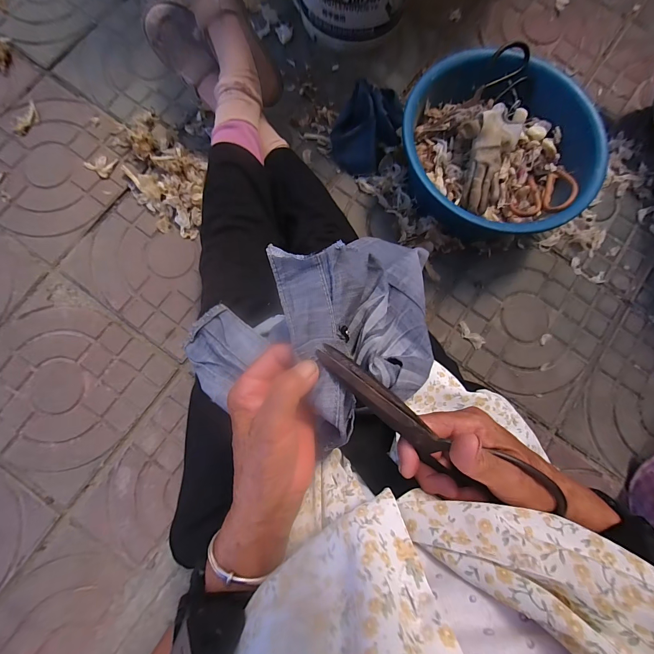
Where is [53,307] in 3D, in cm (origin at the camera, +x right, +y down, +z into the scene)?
(-51.2, -3.6, 60.4)

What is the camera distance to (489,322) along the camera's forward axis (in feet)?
2.017

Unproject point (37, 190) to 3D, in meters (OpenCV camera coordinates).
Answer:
(-0.569, -0.268, 0.634)

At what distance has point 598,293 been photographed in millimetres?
619

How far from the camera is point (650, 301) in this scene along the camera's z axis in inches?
24.18

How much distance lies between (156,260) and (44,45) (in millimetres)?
541

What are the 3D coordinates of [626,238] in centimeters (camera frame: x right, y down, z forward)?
(58.5, -17.2, 63.1)

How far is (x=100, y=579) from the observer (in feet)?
1.745

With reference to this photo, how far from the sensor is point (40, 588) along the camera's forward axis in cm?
53.0

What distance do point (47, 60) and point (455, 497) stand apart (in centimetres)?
105.4

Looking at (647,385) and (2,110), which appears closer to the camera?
(647,385)

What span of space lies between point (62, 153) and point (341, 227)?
60.2 centimetres

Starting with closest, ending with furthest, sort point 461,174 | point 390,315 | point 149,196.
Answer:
1. point 390,315
2. point 461,174
3. point 149,196

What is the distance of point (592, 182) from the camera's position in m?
0.528

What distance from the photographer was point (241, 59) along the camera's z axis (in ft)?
1.606

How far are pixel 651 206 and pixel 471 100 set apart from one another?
16.95 inches

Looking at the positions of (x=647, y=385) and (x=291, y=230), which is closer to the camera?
(x=291, y=230)

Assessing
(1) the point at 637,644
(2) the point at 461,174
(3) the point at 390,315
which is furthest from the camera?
(2) the point at 461,174

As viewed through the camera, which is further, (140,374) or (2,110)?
(2,110)

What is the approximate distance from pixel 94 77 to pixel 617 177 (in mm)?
1092

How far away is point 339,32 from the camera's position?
651 millimetres

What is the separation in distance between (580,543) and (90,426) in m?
0.687

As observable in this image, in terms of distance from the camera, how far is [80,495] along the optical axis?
56.3 cm
